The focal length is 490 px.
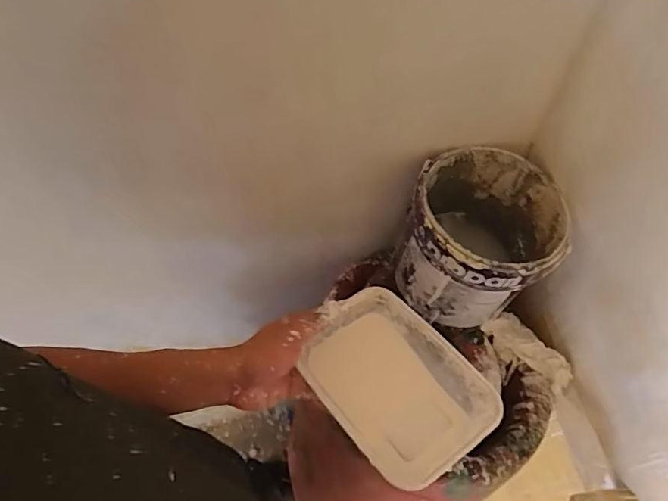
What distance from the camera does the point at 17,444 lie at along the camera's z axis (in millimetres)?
227

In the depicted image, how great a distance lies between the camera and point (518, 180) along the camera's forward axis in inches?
25.05

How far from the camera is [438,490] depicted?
0.578 metres

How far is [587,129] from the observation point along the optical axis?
528 millimetres

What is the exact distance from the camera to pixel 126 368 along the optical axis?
0.437m

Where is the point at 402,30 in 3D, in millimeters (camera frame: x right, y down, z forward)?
(65, -208, 460)

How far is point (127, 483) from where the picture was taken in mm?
274

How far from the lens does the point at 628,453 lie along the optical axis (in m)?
0.572

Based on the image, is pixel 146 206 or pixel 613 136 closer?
pixel 613 136

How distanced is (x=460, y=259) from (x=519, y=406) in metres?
0.238

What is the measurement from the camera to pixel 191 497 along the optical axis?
329 mm

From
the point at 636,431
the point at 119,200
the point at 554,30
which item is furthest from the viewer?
the point at 119,200

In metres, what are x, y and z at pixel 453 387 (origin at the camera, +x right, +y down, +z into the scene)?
(0.110, 0.126, 0.455)

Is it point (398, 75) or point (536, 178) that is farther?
point (536, 178)

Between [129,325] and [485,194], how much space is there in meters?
0.559

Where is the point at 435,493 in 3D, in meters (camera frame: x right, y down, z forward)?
(0.119, 0.288, 0.587)

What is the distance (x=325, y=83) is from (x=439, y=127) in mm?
158

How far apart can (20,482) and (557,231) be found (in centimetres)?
56.6

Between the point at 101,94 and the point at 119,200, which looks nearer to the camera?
the point at 101,94

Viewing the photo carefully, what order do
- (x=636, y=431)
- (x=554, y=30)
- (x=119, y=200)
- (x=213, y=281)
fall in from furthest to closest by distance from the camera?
(x=213, y=281) > (x=119, y=200) > (x=636, y=431) > (x=554, y=30)

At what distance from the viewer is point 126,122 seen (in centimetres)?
53.2

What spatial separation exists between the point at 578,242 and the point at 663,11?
26.2 centimetres

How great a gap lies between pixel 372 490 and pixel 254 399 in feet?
1.107
